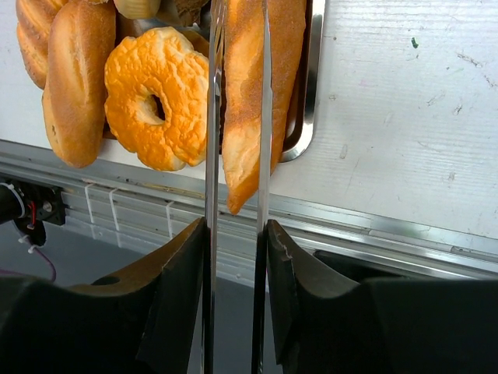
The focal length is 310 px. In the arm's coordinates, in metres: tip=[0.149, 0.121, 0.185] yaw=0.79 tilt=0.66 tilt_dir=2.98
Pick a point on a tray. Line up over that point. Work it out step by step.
Tray: pixel (299, 116)
Where the gripper would land: (315, 150)
Gap right in the picture: about -0.016 m
Gap up in the picture: about 0.033 m
Picture right, in the arm's axes = (cos(yaw), sin(yaw)) = (cos(0.79), sin(0.79)) = (0.704, 0.710)
Picture up, in the arm's axes = (-sin(yaw), cos(yaw)) = (-0.710, 0.704)
Move = gap right * picture right + gap up * picture up = -0.016 * (0.704, 0.710) + 0.033 * (-0.710, 0.704) = (-0.035, 0.012) m
Goal = tip + move = (0.149, 0.121) + (-0.035, 0.012) = (0.114, 0.133) m
Length of the move = sqrt((-0.035)^2 + 0.012^2) = 0.037 m
Lined up to begin with (within 0.02 m)? 0.037 >= 0.02, so no
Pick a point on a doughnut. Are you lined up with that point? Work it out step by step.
Doughnut: pixel (158, 64)
Where the gripper would land: (315, 150)
Gap right in the picture: about -0.145 m
Gap up in the picture: about 0.078 m
Picture right, in the arm's axes = (cos(yaw), sin(yaw)) = (cos(0.79), sin(0.79)) = (0.704, 0.710)
Picture up, in the arm's axes = (-sin(yaw), cos(yaw)) = (-0.710, 0.704)
Move = gap right * picture right + gap up * picture up = -0.145 * (0.704, 0.710) + 0.078 * (-0.710, 0.704) = (-0.157, -0.048) m
Goal = tip + move = (0.149, 0.121) + (-0.157, -0.048) = (-0.008, 0.073) m
Length of the move = sqrt((-0.157)^2 + (-0.048)^2) = 0.164 m
Lined up (within 0.02 m)? 0.164 >= 0.02, so no
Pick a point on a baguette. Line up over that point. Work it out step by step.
Baguette: pixel (82, 39)
Where the gripper would land: (315, 150)
Gap right in the picture: about -0.230 m
Gap up in the picture: about 0.101 m
Picture right, in the arm's axes = (cos(yaw), sin(yaw)) = (cos(0.79), sin(0.79)) = (0.704, 0.710)
Picture up, in the arm's axes = (-sin(yaw), cos(yaw)) = (-0.710, 0.704)
Move = gap right * picture right + gap up * picture up = -0.230 * (0.704, 0.710) + 0.101 * (-0.710, 0.704) = (-0.234, -0.092) m
Goal = tip + move = (0.149, 0.121) + (-0.234, -0.092) = (-0.085, 0.029) m
Length of the move = sqrt((-0.234)^2 + (-0.092)^2) = 0.251 m
Lined up to begin with (within 0.02 m)? 0.251 >= 0.02, so no
